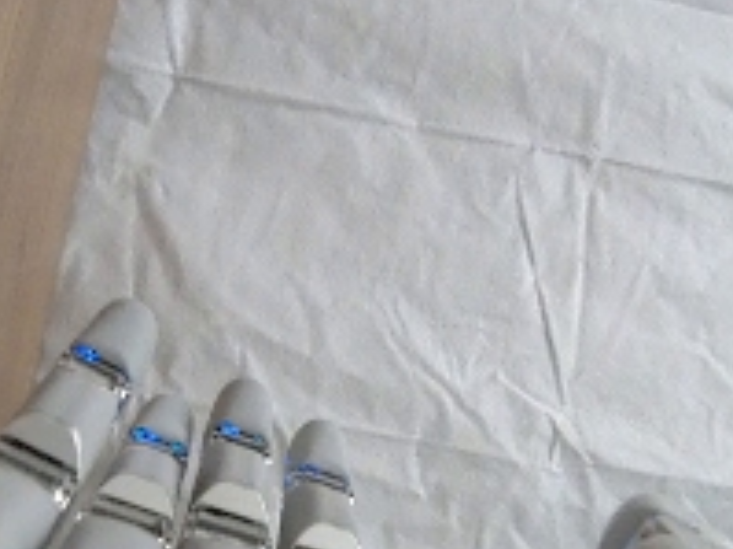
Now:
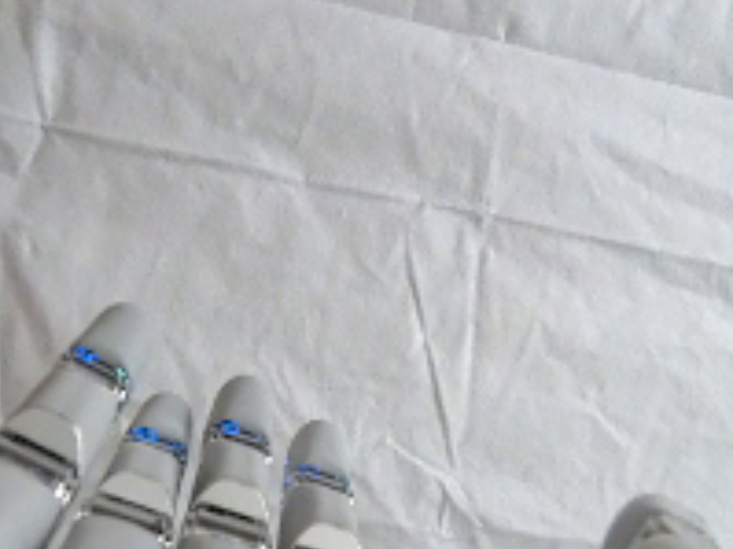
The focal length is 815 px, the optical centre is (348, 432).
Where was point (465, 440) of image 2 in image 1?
[575, 377]
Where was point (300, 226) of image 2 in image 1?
[414, 169]
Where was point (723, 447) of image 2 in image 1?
out of view
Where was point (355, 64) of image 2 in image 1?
[468, 12]
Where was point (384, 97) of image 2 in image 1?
[497, 44]
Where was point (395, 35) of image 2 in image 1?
out of view
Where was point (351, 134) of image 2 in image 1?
[464, 80]
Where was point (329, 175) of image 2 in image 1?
[443, 119]
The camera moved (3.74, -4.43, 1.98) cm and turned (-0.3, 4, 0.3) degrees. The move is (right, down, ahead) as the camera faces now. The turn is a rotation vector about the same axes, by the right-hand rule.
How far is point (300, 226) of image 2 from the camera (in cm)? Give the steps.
In image 1: (414, 169)
Lens distortion: small, but non-square pixels can throw off triangulation
Depth ≈ 54.5 cm
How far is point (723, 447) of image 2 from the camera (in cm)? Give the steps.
In image 1: out of view, so can't triangulate
Depth ≈ 60.1 cm
